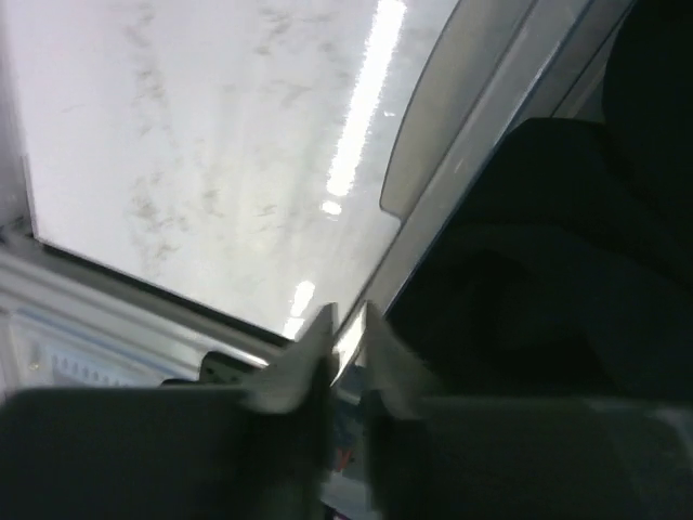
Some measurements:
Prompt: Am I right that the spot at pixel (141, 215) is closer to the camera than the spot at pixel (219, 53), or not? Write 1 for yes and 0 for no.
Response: 0

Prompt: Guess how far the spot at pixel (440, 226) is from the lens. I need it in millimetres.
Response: 261 mm

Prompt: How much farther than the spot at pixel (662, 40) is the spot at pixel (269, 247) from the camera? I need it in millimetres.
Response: 113 mm

